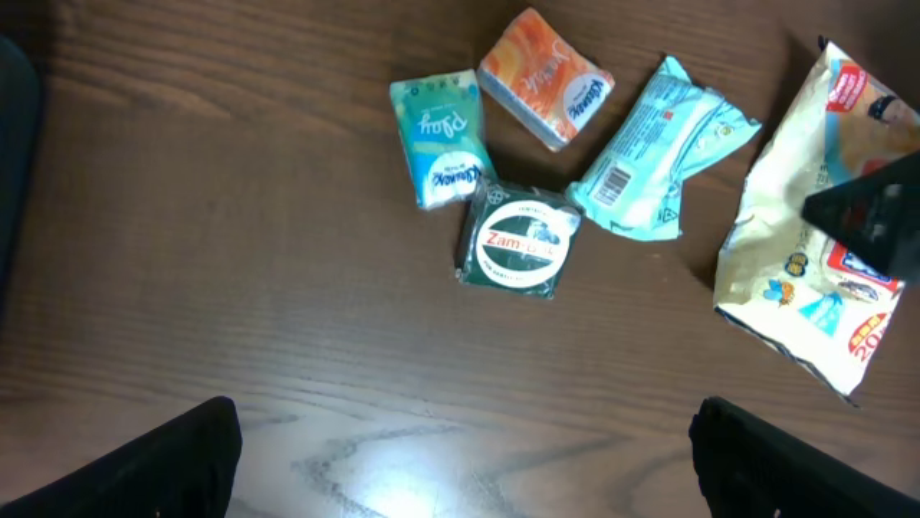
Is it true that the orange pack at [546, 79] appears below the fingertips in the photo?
No

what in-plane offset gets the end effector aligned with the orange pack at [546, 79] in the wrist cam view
Right by 51 mm, up by 46 mm

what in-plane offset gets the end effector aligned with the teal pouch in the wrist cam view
Right by 123 mm, up by 9 mm

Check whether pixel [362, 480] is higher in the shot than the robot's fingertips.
No

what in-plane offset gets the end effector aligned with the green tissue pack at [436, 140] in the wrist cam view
Left by 16 mm, up by 15 mm

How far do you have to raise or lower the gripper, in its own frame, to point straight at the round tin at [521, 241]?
Down by 39 mm

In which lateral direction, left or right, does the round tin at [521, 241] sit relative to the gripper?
Right

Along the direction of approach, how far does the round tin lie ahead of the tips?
182 mm

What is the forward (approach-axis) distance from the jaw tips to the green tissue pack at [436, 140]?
203 mm

